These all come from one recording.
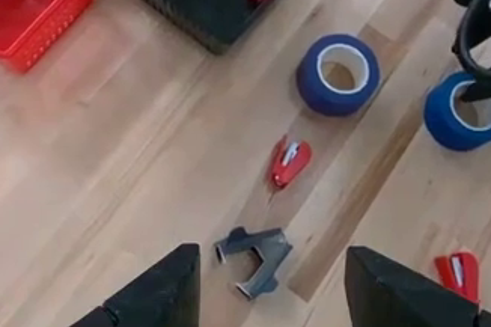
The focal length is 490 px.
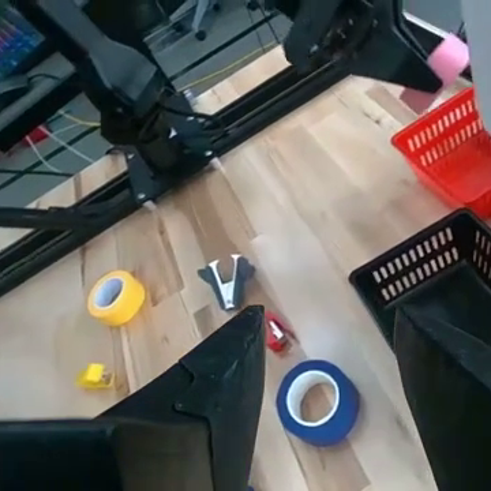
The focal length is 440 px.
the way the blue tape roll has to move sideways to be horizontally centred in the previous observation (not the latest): left.
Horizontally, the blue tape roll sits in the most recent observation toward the right.
